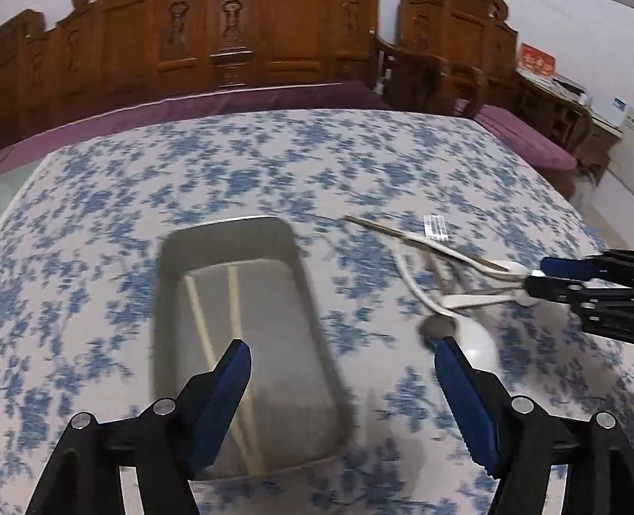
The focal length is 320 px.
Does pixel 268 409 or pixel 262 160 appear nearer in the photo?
pixel 268 409

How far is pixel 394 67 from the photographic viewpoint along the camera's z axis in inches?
37.34

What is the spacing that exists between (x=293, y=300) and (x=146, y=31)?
4.182ft

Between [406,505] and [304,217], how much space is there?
1.024 feet

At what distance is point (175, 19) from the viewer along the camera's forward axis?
34.27 inches

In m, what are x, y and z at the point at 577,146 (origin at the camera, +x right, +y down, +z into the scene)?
(1.115, -0.494, 0.950)

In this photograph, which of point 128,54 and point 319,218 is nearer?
point 319,218

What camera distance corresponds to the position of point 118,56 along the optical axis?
0.878 metres

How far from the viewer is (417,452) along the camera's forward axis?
19.3 centimetres

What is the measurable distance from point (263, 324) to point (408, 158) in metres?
0.386

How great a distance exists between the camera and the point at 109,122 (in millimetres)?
869

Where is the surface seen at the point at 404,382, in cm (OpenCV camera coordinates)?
(7.0, 10.3, 23.5)

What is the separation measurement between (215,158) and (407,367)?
1.325ft

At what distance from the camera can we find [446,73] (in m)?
0.691

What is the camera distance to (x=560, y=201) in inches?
18.70

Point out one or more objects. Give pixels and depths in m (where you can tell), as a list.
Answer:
- grey rectangular tray (181, 273): 0.288 m
- small clear packet (434, 227)
- brown chopstick (380, 228): 0.361 m
- round table (294, 160): 0.464 m

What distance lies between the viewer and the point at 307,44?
1047 millimetres

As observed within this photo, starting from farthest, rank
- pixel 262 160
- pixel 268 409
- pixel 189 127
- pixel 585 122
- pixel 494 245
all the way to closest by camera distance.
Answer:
pixel 585 122, pixel 189 127, pixel 262 160, pixel 494 245, pixel 268 409
